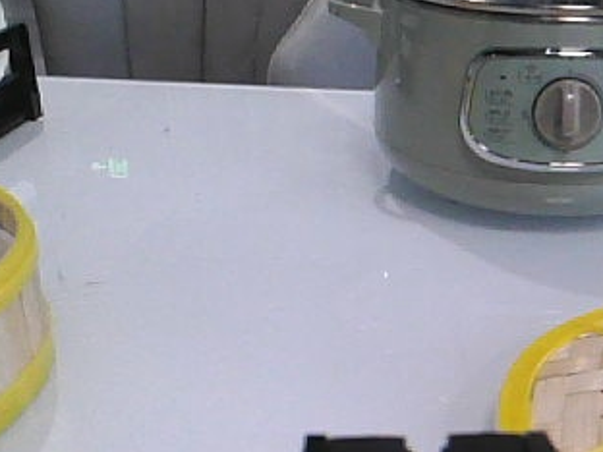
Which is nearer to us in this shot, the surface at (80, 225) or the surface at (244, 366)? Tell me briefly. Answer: The surface at (244, 366) is the nearer one.
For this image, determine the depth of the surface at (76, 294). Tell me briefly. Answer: 547 mm, roughly.
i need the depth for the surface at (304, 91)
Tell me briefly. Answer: That's 881 mm.
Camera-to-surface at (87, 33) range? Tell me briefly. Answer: The surface at (87, 33) sits about 1582 mm away.
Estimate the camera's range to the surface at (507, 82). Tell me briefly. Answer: Roughly 545 mm.
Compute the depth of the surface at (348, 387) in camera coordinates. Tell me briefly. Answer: The depth is 450 mm.
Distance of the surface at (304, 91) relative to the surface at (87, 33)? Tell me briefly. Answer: My estimate is 799 mm.
